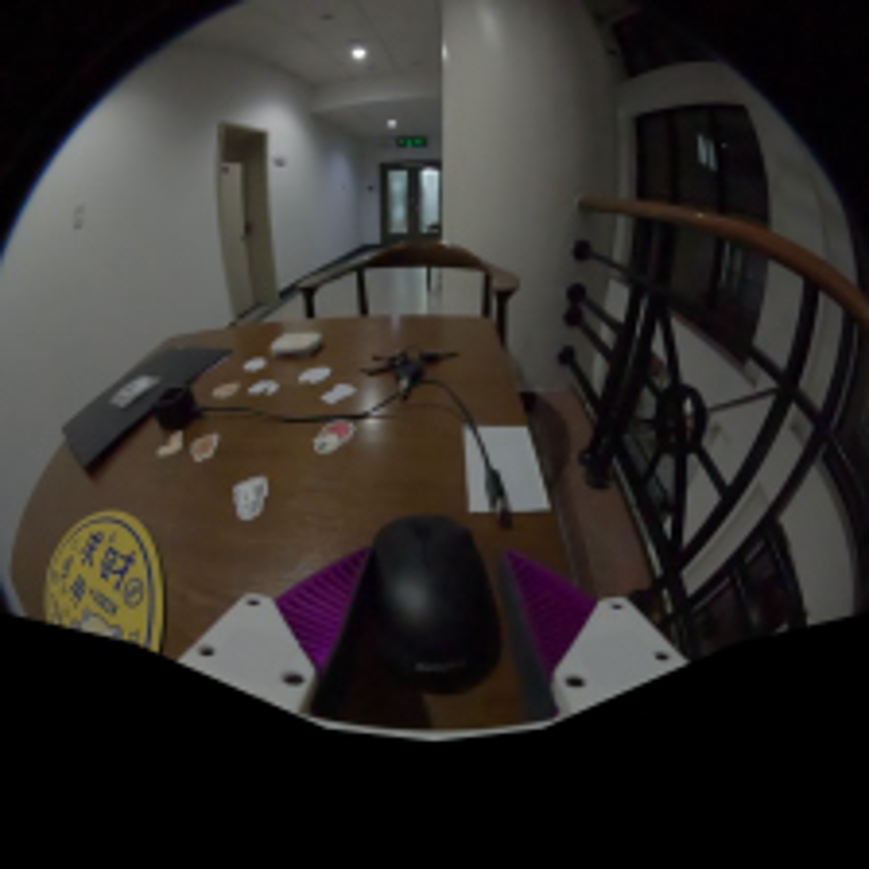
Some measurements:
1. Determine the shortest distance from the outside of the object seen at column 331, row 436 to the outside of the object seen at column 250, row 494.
0.052 m
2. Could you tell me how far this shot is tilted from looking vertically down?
53°
